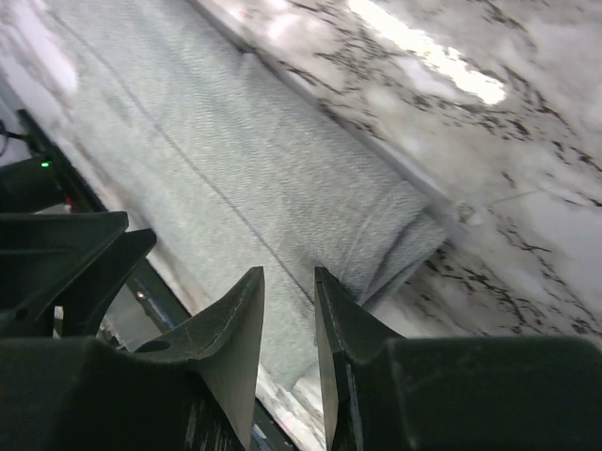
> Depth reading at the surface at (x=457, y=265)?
~114 mm
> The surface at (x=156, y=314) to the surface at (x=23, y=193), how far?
~203 mm
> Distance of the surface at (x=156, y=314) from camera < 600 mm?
yep
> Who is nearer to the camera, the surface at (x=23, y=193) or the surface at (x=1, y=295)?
the surface at (x=1, y=295)
